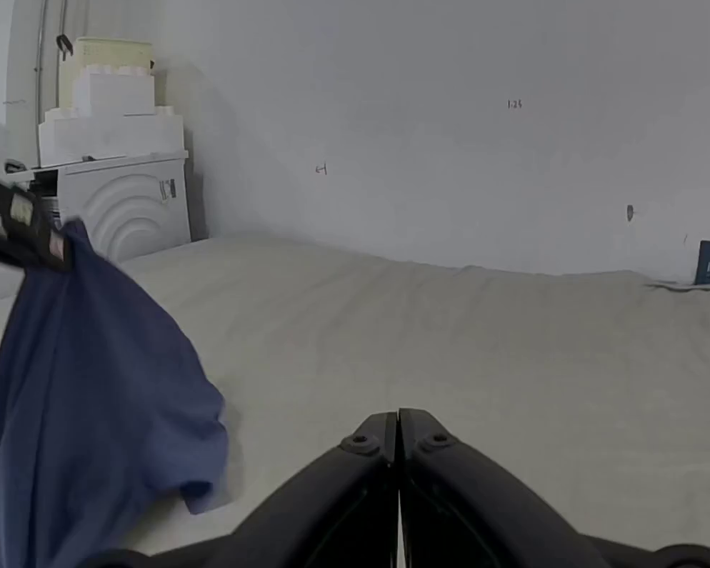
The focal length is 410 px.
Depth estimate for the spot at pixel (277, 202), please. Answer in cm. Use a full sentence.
The camera is separated from the spot at pixel (277, 202) by 148.2 centimeters.
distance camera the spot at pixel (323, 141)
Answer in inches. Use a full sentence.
The range from the camera to the spot at pixel (323, 141) is 51.5 inches.
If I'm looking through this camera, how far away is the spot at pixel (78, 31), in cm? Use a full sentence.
Along the camera's viewing axis, the spot at pixel (78, 31) is 156.2 centimeters out.
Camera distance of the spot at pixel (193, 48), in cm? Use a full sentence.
The spot at pixel (193, 48) lies at roughly 149.2 centimeters from the camera.
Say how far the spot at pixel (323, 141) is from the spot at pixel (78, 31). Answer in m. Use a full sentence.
A straight line from the spot at pixel (323, 141) to the spot at pixel (78, 31) would be 1.640 meters long.
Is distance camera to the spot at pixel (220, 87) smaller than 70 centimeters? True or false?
false
